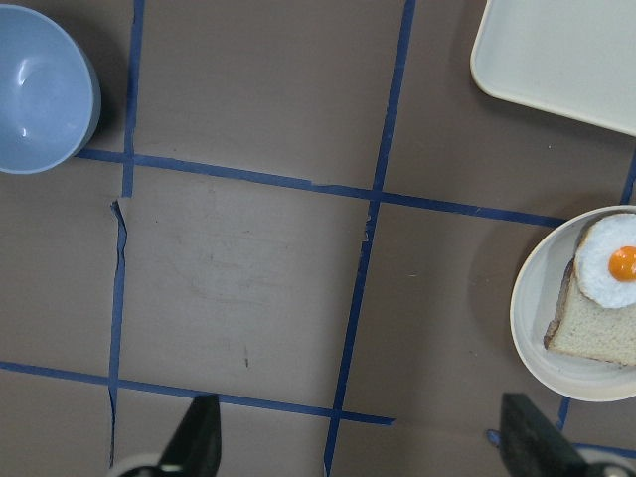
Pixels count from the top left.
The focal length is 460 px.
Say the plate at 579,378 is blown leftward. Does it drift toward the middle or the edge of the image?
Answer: The middle
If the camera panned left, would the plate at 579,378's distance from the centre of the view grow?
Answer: Yes
